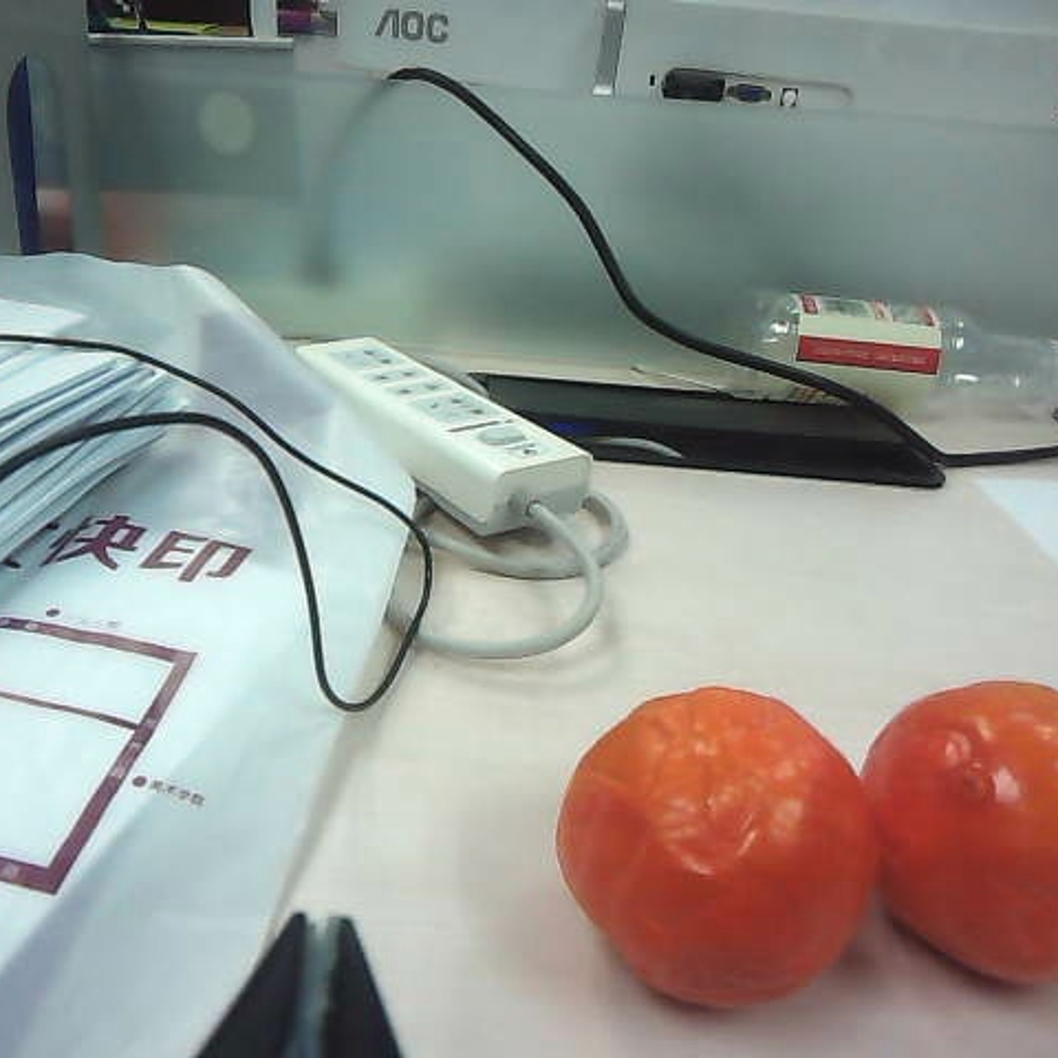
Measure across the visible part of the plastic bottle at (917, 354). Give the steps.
True size: about 5.9 cm
Endpoints: (912, 407), (922, 306)
Size in the image = sqrt((922 - 912)^2 + (407 - 306)^2) = 101 px
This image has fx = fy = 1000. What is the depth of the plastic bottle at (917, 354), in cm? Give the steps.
Depth = focal length * true size / size in the image = 1000 * 5.9 / 101 = 58.4 cm
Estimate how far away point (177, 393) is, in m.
0.427
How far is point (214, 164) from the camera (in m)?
0.623
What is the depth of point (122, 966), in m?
0.249
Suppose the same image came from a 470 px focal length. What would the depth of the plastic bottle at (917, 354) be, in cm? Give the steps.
Depth = focal length * true size / size in the image = 470 * 5.9 / 101 = 27.5 cm
